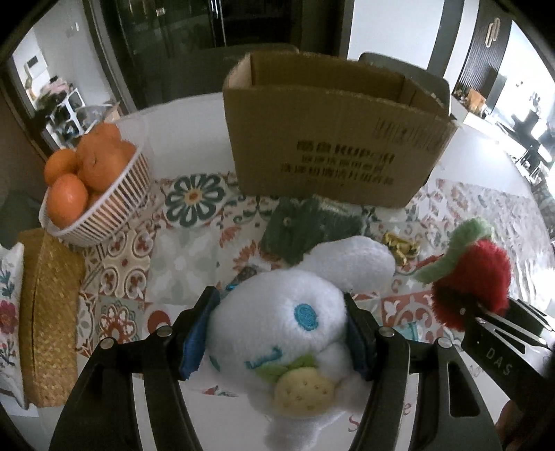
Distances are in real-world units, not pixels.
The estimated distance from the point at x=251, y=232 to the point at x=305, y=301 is 18.0 centimetres.
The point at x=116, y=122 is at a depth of 29.9 centimetres.
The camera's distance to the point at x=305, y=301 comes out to 8.6 centimetres.
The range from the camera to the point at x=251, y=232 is 25.9 centimetres.
